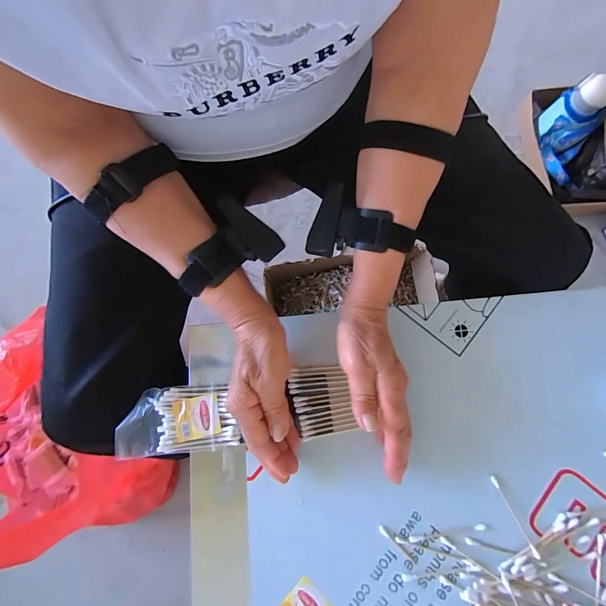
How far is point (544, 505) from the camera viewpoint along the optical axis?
1.047 ft

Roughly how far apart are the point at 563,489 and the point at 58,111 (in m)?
0.52

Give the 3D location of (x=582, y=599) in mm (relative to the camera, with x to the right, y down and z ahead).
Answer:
(250, 264, 299)

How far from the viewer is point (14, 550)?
1.439 ft

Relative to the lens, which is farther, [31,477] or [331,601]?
[31,477]

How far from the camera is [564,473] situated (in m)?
0.32

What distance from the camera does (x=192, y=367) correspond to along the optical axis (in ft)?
1.20

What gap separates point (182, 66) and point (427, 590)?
0.45 metres

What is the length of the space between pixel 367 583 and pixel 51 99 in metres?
0.46

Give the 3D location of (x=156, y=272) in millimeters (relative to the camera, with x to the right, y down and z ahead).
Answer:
(-163, -34, 378)

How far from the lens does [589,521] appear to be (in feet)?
1.02

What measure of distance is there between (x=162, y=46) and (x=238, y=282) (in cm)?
17.3

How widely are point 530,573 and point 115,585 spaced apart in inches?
33.51

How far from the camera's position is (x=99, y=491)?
1.784 ft

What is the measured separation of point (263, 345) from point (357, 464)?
17.0cm

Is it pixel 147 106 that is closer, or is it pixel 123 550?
pixel 147 106

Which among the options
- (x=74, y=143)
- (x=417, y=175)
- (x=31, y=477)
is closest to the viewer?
(x=74, y=143)

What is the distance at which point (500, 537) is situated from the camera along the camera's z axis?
0.32 meters

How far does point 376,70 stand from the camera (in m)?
0.26

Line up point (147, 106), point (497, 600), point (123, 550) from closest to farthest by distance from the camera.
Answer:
point (147, 106), point (497, 600), point (123, 550)

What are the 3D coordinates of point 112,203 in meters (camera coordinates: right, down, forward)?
(-0.142, -0.075, 0.252)

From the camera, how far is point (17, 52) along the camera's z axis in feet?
0.50

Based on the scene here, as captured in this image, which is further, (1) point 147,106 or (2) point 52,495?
(2) point 52,495
